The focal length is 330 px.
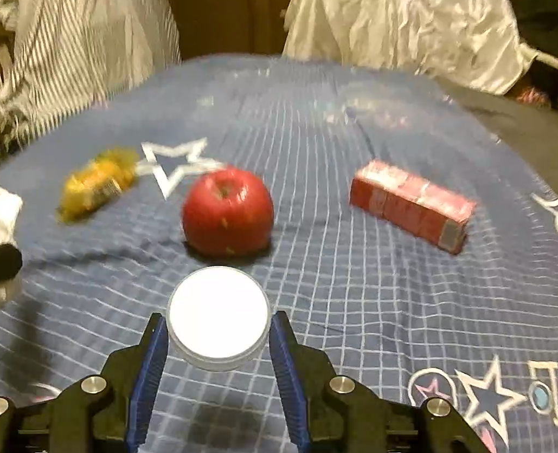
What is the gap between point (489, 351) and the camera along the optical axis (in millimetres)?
204

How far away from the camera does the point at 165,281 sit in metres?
0.239

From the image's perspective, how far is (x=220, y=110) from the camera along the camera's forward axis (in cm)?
58.7

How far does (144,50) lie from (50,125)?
821mm

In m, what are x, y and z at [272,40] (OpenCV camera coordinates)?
(0.004, -1.115, 1.792)

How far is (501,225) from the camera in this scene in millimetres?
340

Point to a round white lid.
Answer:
(219,317)

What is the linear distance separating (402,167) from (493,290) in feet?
0.745

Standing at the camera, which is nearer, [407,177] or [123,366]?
[123,366]

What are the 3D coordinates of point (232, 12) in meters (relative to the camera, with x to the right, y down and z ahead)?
(-0.274, -1.620, 2.142)

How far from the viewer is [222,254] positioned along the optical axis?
263mm

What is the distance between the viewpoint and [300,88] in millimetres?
747

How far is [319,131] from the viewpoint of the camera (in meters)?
0.518

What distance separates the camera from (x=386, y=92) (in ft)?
2.578

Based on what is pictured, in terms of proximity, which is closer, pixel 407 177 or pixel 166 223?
pixel 166 223

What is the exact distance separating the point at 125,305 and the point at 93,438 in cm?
17.3

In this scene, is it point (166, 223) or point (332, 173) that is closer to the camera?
point (166, 223)

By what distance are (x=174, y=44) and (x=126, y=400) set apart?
246.1 cm
